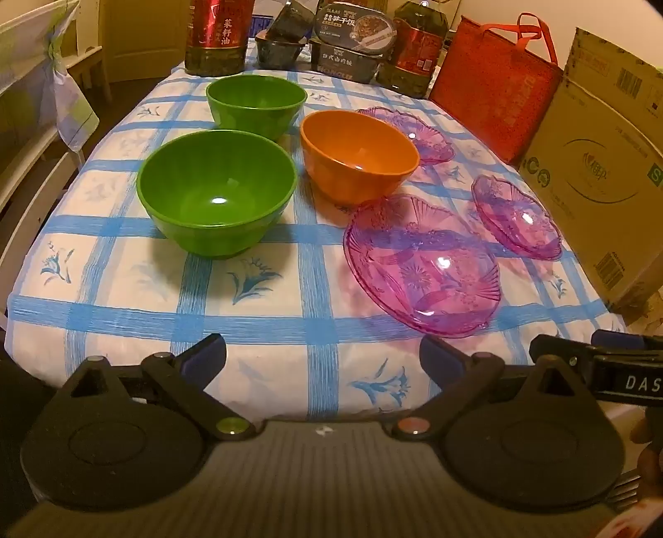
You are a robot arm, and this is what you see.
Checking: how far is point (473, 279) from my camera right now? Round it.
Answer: 33 centimetres.
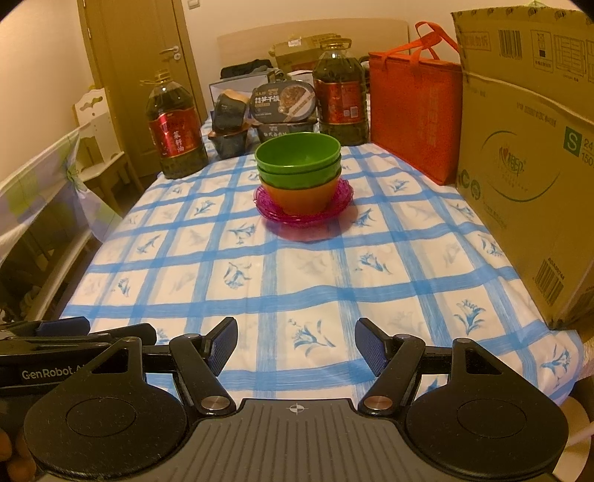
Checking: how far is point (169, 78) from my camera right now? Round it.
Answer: 64 centimetres.
